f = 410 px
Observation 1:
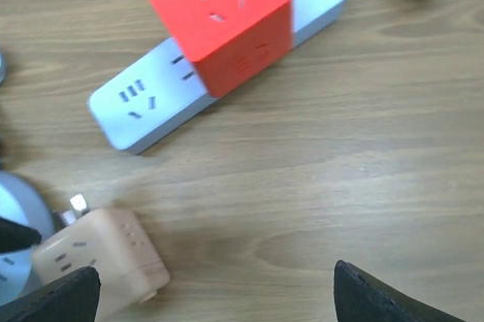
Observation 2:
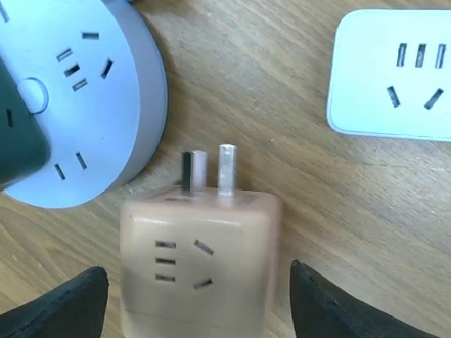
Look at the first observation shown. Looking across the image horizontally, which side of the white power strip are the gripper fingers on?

right

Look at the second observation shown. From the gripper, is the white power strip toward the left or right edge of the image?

right

